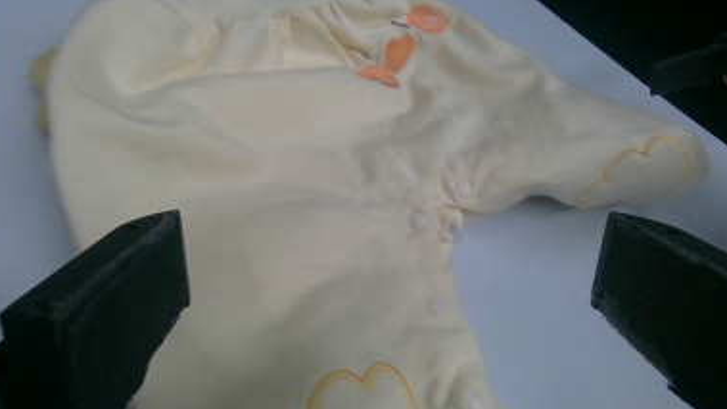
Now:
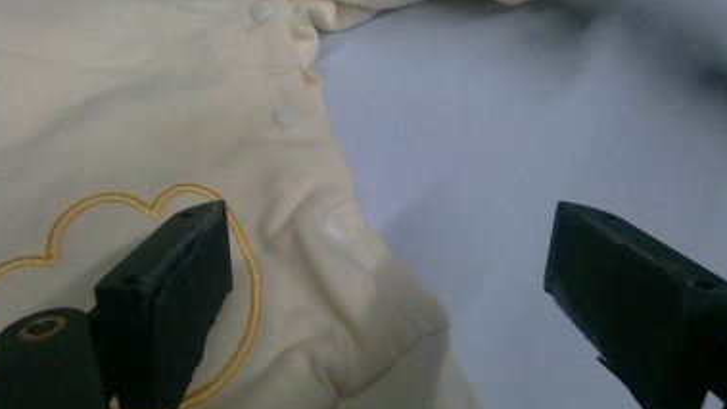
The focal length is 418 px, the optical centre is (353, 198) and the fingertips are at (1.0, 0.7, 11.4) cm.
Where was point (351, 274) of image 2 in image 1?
out of view
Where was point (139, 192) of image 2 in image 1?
[353, 369]
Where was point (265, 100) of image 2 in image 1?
[422, 293]
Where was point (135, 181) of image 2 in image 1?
[350, 360]
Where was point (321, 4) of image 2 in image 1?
[455, 213]
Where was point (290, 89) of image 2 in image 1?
[438, 285]
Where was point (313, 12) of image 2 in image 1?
[452, 222]
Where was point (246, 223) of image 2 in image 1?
[418, 395]
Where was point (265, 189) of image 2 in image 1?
[428, 367]
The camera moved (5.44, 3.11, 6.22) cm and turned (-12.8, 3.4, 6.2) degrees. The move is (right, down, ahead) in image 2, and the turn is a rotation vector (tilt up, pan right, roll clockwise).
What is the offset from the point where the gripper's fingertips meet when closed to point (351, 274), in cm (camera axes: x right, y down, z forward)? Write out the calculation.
Match in image 1: out of view, so can't triangulate
Depth by eye: about 10.6 cm
Right of the camera = (x - centre x) * depth / focal length = (351 - 353) * 10.6 / 418 = -0.1 cm
Down from the camera = (y - centre y) * depth / focal length = (274 - 198) * 10.6 / 418 = 1.9 cm
From the fingertips = (right, down, depth) - fingertips = (-0.1, 1.9, 10.6) - (1.0, 0.7, 11.4) = (-1.1, 1.2, -0.8) cm
Between the fingers? yes
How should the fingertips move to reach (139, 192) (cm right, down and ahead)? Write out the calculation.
Match in image 1: (353, 369)
Lens distortion: small
With the camera's turn undone = (353, 369) rotated by (12.8, -3.4, -6.2) degrees = (341, 268)
Shift in x = 341 - 139 = 202 px
Pixels from centre = 341 - 353 = -12 px
Depth = (focal length * move right - pixels from centre * move ahead) / shift = (418 * 5.44 - (-12) * 6.22) / 202 = (2273.92 - (-74.64)) / 202 = 2348.56 / 202 = 11.6 cm
Right of the camera = (x - centre x) * depth / focal length = (139 - 353) * 11.6 / 418 = -5.9 cm
Down from the camera = (y - centre y) * depth / focal length = (192 - 198) * 11.6 / 418 = -0.2 cm
From the fingertips = (right, down, depth) - fingertips = (-5.9, -0.2, 11.6) - (1.0, 0.7, 11.4) = (-6.9, -0.9, 0.2) cm
Between the fingers? no
